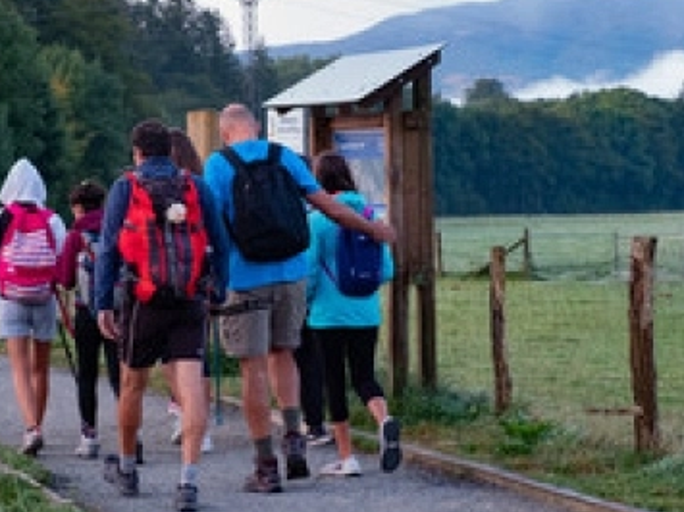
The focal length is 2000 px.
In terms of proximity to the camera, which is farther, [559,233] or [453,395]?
[559,233]

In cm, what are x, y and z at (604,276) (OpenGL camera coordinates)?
(686, -53, -5275)

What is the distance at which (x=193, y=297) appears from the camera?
10.3 m

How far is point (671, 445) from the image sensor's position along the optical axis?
11856 millimetres

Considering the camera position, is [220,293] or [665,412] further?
[665,412]

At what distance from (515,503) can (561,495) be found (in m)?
0.35

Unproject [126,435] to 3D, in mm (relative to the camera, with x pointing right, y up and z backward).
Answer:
(-1180, -986, -10902)

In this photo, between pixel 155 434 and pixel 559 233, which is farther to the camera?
pixel 559 233

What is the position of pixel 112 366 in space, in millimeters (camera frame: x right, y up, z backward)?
(-1494, -723, -12978)

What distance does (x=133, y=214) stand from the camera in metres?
10.2

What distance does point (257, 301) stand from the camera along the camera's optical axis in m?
10.9

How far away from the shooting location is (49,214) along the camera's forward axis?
1328 cm

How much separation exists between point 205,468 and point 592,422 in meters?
3.42

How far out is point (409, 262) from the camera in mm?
14269

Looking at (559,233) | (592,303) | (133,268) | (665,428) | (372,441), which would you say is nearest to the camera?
(133,268)

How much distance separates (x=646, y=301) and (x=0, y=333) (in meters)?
4.40

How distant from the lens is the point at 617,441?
12085 mm

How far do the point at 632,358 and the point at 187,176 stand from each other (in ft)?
9.20

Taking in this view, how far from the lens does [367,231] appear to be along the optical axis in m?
11.3

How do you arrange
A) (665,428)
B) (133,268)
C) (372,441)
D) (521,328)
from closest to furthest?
(133,268), (372,441), (665,428), (521,328)

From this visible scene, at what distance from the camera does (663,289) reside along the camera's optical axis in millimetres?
43396

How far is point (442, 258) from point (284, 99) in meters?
42.3

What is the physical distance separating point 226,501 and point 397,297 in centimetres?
377
